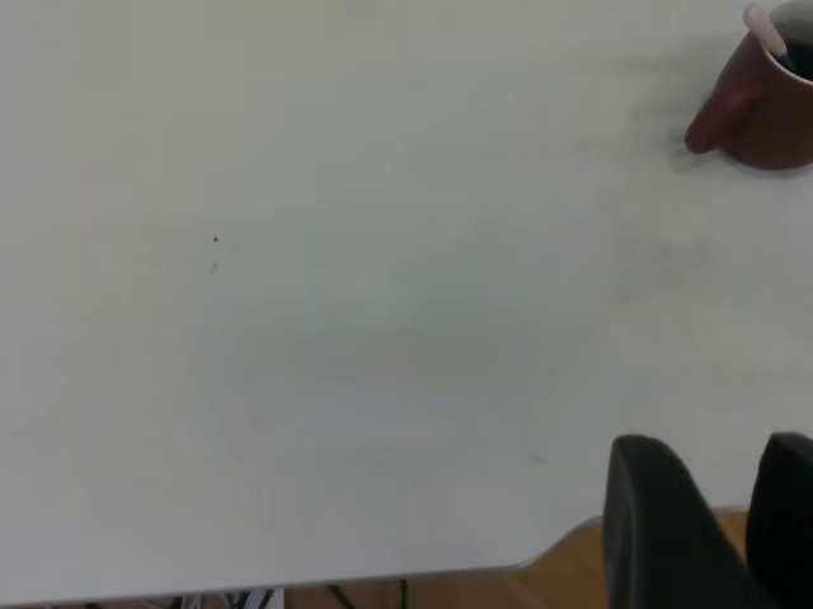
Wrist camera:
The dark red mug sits 20.6 inches from the camera.
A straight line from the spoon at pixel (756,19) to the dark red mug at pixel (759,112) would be 2.3 inches long.
